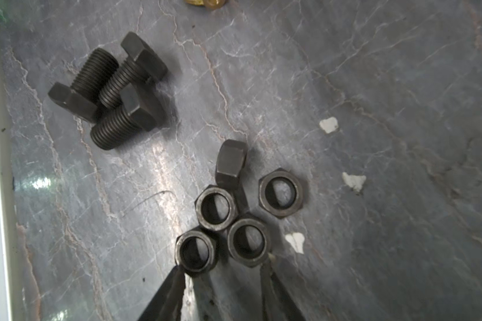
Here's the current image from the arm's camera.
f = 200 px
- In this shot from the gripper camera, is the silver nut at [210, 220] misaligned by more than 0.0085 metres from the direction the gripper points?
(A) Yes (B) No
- (A)
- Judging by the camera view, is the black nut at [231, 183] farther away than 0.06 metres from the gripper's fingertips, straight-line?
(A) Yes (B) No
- (B)
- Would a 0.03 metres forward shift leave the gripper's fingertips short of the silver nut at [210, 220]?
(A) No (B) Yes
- (A)
